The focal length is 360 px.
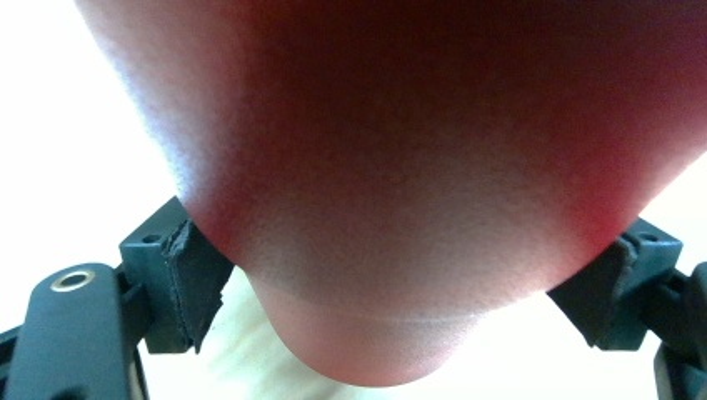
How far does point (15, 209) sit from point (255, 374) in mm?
160

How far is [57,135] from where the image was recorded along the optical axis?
22.3cm

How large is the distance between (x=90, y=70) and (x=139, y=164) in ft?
0.35

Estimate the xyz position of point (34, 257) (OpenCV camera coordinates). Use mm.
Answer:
(-156, 28, 176)

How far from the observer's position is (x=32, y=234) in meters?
0.18

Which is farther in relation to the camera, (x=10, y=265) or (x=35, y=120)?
(x=35, y=120)

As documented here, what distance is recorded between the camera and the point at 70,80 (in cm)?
25.2

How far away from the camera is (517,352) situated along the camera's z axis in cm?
17.5

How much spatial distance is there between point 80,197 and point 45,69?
12.7cm

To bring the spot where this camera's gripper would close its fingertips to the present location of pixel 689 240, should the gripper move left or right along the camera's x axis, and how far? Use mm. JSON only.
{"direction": "right", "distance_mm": 206}

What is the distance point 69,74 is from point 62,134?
0.06m

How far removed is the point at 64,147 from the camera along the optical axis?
21.8 centimetres

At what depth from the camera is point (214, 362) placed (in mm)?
149

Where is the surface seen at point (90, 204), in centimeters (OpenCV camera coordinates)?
(-14.4, 0.2, 19.7)

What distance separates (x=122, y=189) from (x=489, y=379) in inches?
8.50

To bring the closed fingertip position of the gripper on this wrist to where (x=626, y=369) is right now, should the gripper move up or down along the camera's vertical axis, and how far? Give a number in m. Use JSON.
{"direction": "down", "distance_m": 0.081}

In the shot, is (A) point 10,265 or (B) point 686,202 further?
(B) point 686,202

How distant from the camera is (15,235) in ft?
0.59

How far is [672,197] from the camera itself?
0.25 meters

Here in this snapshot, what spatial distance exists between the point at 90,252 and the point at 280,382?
11.8 cm

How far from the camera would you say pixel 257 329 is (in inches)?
6.20

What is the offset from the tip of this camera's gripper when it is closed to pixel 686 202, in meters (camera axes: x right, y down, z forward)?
(0.224, 0.000, 0.141)

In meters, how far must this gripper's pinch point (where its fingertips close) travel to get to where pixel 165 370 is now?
0.11

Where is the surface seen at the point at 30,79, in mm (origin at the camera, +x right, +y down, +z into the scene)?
(-223, -84, 248)
